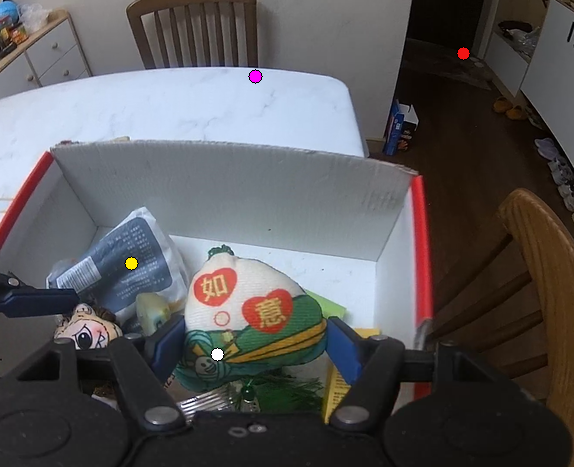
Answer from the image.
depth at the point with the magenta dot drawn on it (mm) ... 451
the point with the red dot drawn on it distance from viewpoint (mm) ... 2198
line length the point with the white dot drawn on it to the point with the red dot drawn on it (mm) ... 3089
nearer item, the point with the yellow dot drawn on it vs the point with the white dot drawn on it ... point with the white dot drawn on it
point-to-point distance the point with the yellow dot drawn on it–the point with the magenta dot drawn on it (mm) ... 357
